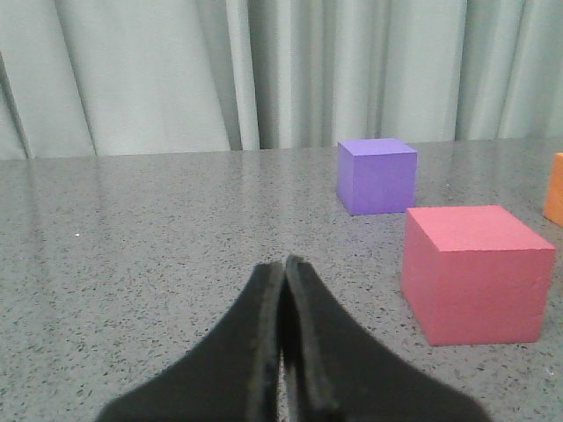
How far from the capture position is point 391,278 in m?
0.306

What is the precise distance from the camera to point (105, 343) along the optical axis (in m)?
0.248

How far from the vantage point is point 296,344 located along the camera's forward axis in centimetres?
8.8

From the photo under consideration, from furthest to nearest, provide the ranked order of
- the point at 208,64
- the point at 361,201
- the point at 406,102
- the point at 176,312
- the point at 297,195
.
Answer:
the point at 406,102, the point at 208,64, the point at 297,195, the point at 361,201, the point at 176,312

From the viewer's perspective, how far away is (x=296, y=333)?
3.55 inches

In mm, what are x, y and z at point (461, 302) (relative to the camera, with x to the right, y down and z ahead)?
(95, 59, 231)

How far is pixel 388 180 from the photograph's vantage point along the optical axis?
0.403m

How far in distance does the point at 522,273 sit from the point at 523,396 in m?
0.059

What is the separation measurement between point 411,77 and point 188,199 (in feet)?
1.295

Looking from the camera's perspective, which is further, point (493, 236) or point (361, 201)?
point (361, 201)

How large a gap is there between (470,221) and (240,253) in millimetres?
173

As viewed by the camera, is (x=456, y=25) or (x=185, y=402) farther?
(x=456, y=25)

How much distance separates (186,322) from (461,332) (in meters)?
0.159

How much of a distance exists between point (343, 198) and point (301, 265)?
1.075 feet

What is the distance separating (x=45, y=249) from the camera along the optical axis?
0.361 m

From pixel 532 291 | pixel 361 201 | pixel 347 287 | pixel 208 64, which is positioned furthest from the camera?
pixel 208 64

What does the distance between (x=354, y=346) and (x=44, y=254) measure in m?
0.346

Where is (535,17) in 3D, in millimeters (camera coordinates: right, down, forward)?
(359, -248, 617)

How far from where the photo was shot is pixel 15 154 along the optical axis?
631 millimetres

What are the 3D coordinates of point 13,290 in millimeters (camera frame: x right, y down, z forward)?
(-187, 69, 303)

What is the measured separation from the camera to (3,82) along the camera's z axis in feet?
1.968

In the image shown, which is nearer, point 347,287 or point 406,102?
point 347,287

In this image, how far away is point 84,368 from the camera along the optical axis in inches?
9.04
